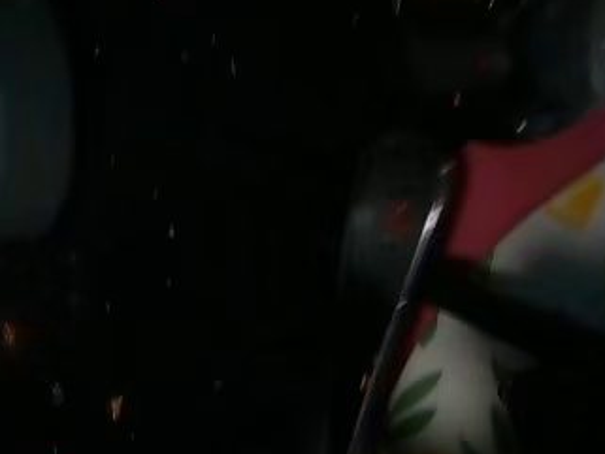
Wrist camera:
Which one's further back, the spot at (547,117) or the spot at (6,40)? spot at (6,40)
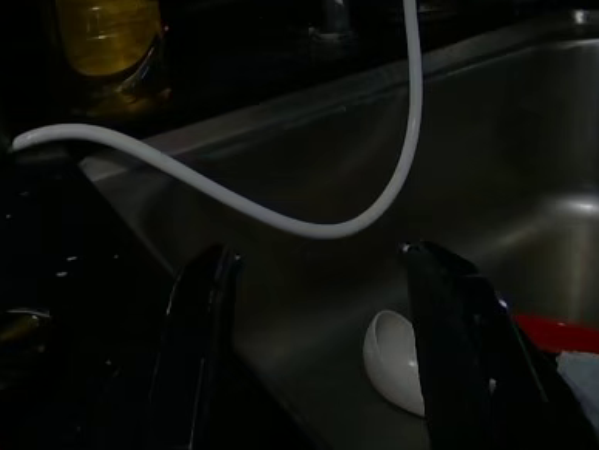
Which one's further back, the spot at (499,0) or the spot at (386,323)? spot at (499,0)
